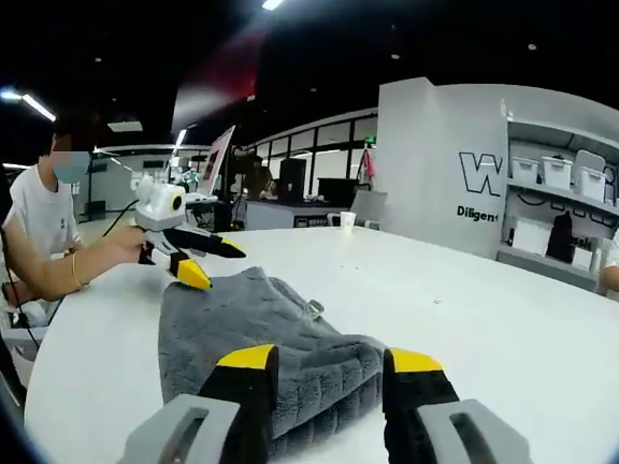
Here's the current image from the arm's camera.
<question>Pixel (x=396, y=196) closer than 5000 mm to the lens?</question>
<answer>Yes</answer>
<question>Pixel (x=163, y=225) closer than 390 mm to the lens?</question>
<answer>Yes</answer>
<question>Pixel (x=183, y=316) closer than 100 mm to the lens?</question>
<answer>No</answer>
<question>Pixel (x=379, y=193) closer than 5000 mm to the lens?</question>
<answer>Yes</answer>
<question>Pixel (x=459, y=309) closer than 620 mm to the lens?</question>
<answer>Yes</answer>
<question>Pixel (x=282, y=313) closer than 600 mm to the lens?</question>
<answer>Yes</answer>
